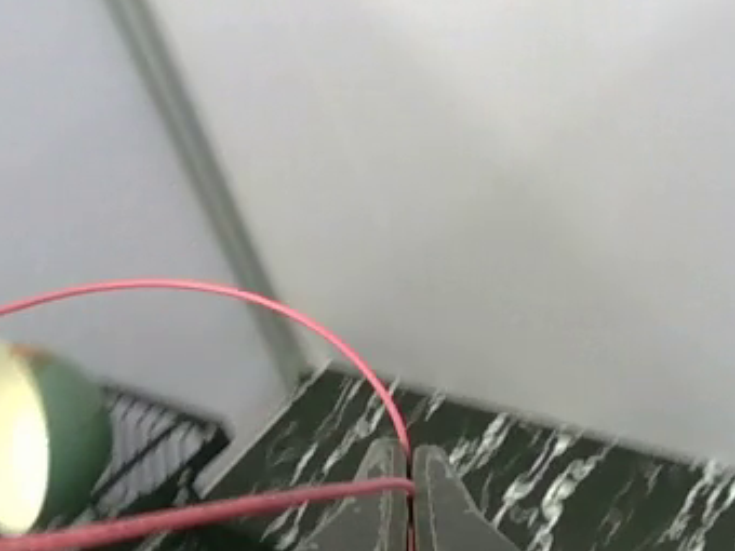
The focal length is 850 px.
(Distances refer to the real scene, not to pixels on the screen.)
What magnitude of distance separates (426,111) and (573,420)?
355mm

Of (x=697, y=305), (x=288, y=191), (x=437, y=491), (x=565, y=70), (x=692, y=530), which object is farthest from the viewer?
(x=288, y=191)

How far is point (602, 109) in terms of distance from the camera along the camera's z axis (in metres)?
0.626

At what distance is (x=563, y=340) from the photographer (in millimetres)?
801

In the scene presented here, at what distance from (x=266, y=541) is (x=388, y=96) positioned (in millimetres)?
440

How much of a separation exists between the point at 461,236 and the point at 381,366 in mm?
273

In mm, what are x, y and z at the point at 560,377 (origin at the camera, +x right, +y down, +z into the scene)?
(194, 102, 834)

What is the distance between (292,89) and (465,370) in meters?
0.345

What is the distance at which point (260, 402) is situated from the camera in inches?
42.29

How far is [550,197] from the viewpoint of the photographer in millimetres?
705

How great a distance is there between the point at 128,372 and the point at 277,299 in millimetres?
213

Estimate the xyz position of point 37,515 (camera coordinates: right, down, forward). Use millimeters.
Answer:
(-249, 182, 639)

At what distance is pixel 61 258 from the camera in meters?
0.857

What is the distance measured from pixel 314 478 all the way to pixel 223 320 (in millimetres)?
228

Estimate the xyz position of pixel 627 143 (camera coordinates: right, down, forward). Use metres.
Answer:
(0.194, -0.098, 0.630)

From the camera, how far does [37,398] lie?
2.085 feet

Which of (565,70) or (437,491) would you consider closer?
(437,491)

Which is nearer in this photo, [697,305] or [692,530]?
[697,305]

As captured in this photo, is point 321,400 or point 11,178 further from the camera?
point 321,400

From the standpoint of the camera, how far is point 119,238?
0.904 m

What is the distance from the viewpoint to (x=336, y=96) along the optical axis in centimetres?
78.7

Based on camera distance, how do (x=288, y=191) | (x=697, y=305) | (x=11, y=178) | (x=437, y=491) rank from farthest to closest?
1. (x=288, y=191)
2. (x=11, y=178)
3. (x=697, y=305)
4. (x=437, y=491)

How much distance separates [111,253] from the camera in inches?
35.33
